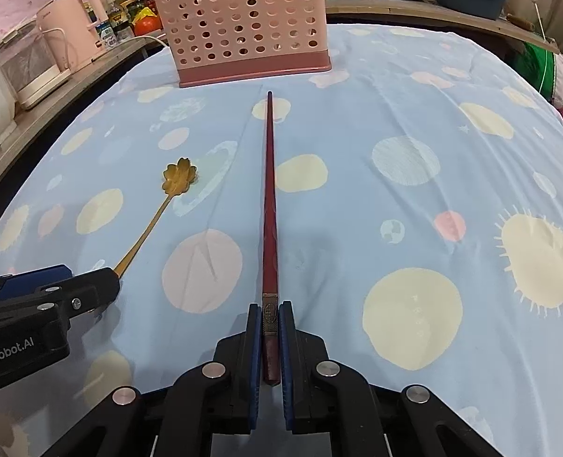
The distance from the camera to pixel (354,232) comes out to 5.8 inches.
In this image, the depth of pixel (514,318) is roughly 4.0 inches.
Pixel (425,84) is farther from the camera than pixel (307,248) by 3.7 inches.
Judging by eye, pixel (181,15) is 9.5 inches from the camera.
A straight line from pixel (514,318) to pixel (176,250) would be 7.2 inches long.
Looking through the camera, pixel (168,238) is about 6.5 inches away.
Pixel (176,250) lies at roughly 6.2 inches from the camera.
The straight-line distance between pixel (181,15) and pixel (354,232) is 11.6 inches.
